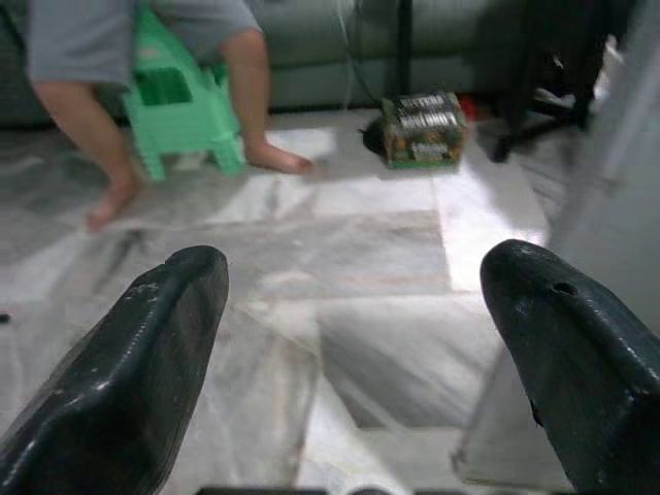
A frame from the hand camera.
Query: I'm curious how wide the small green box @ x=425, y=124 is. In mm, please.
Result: 230mm
